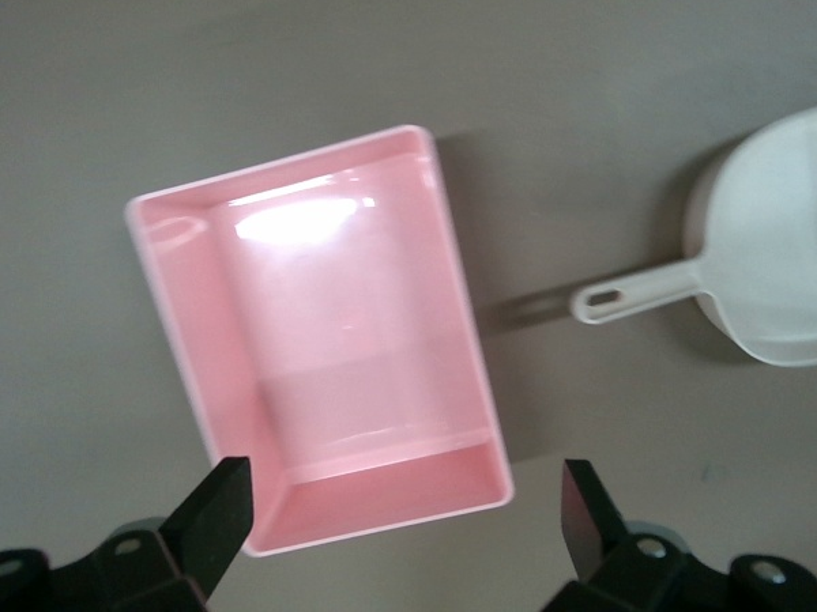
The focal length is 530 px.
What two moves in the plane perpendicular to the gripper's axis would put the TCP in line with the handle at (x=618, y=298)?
Right 161 millimeters, up 31 millimeters.

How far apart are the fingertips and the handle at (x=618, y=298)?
329 millimeters.

